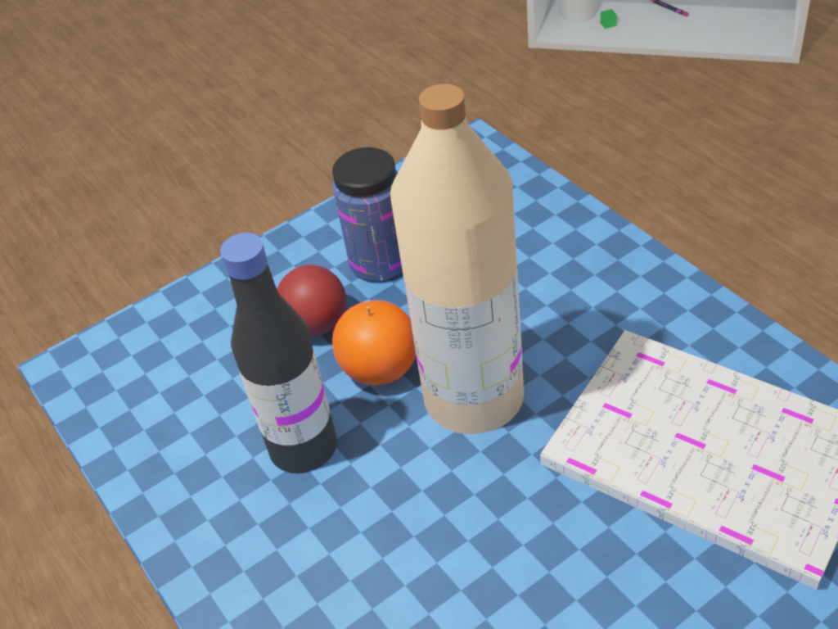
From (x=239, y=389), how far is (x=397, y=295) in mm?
178

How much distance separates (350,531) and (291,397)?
4.72 inches

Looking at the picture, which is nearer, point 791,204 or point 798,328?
point 798,328

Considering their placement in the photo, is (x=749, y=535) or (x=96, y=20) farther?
(x=96, y=20)

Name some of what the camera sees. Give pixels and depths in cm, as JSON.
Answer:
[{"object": "ball", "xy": [314, 296], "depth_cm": 94.0}]

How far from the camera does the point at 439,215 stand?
0.720m

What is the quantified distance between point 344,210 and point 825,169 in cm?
138.7

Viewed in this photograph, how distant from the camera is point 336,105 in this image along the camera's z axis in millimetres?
2367

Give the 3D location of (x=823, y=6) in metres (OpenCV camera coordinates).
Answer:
(0.941, -0.714, 2.432)

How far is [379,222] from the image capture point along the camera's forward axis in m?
0.970

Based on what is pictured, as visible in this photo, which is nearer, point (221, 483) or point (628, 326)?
point (221, 483)

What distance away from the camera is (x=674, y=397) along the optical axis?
875 millimetres

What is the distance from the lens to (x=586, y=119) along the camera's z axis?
2.232 meters

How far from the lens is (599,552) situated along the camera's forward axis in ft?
2.618

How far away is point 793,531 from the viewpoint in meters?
0.777

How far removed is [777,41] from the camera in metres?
2.330

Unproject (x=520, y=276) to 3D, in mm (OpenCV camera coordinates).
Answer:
(98, -37, 1013)

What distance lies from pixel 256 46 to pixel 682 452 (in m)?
2.000
